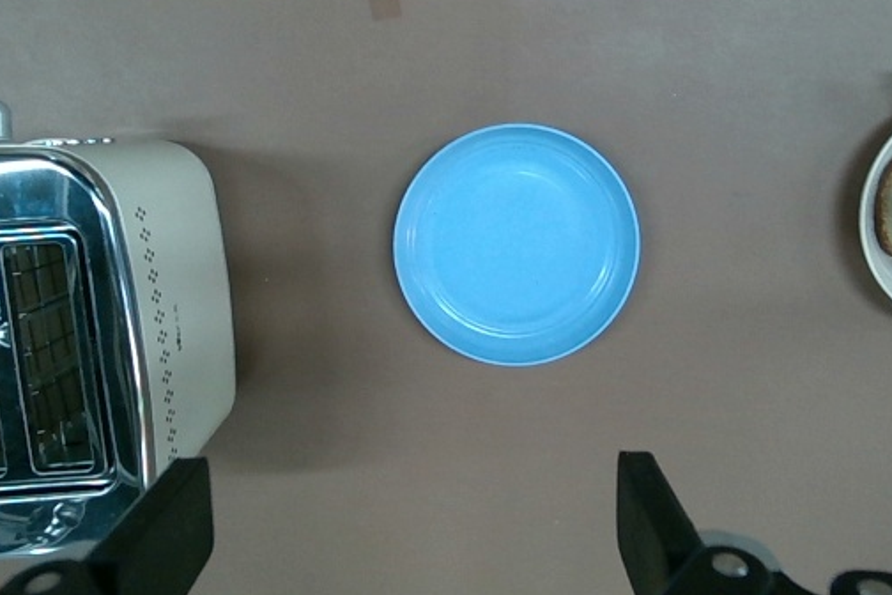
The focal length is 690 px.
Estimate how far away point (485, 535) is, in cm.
61.0
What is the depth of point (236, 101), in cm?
56.1
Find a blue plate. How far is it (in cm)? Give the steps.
Location: (517, 239)
Edges: (430, 331), (603, 158)
Apparent size = √((603 − 430)² + (331 − 158)²) = 245 px
True size ≈ 19.9 cm
Distance = focal length × true size / apparent size = 690 × 19.9 / 245 = 56.0 cm
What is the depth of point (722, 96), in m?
0.566
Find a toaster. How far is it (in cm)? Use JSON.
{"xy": [61, 310], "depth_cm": 41.7}
